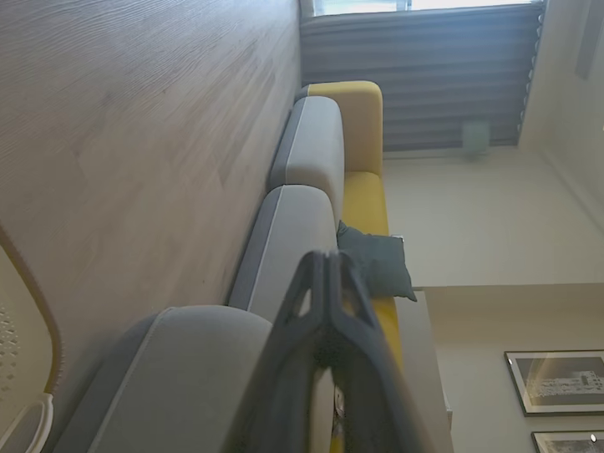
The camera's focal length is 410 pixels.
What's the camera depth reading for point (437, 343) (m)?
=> 2.41 meters
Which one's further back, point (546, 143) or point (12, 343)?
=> Point (546, 143)
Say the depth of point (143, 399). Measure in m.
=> 0.63 meters
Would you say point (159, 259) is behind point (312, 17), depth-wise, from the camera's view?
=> No
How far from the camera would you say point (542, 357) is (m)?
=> 2.24 meters
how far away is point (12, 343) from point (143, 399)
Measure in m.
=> 0.22 meters
